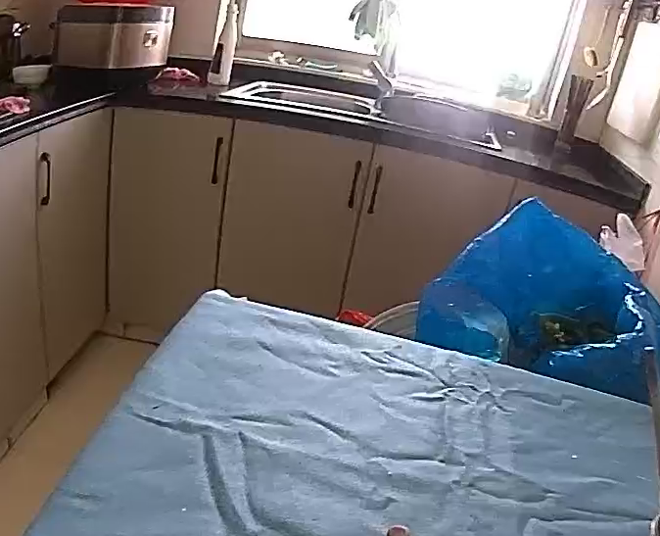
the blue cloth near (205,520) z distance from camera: 392 millimetres
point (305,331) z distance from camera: 653 millimetres
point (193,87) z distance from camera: 1709 millimetres
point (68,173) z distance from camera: 1418 millimetres
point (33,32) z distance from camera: 1802 millimetres
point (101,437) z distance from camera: 447 millimetres
